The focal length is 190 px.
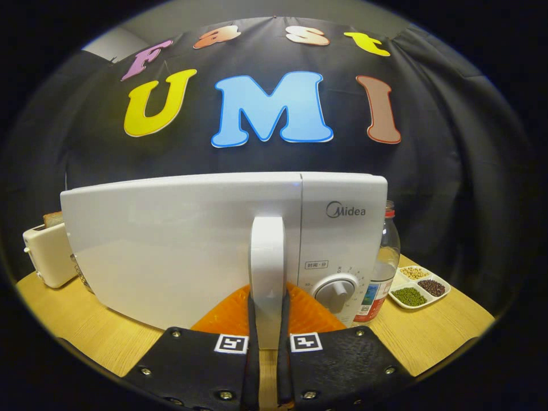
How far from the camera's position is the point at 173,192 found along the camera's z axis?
0.396 ft

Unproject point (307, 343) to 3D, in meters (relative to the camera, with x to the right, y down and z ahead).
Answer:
(0.015, 0.068, 0.058)

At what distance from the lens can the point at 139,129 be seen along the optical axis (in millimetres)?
462

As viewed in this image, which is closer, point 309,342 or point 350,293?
point 309,342

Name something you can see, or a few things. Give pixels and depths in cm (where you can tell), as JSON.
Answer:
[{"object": "bread slice", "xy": [53, 217]}, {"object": "control panel", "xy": [341, 228], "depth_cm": 12.8}, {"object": "round white dial", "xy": [337, 292], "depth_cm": 12.5}]

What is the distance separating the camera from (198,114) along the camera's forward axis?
466mm

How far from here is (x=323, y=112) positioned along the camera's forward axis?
0.453 m

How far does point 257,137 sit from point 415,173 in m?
0.521

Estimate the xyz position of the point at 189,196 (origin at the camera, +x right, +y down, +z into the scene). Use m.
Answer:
(-0.059, -0.008, 0.122)

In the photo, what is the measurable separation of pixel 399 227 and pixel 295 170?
0.406 m

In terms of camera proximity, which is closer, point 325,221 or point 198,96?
point 325,221

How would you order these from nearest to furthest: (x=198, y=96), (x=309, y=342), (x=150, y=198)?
1. (x=309, y=342)
2. (x=150, y=198)
3. (x=198, y=96)

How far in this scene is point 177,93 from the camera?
1.482 feet

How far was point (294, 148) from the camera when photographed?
473 mm

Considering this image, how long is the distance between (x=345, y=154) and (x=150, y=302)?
0.547m

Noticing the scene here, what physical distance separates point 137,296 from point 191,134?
49.6 centimetres

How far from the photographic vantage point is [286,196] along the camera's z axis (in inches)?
4.85

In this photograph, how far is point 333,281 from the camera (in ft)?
0.435
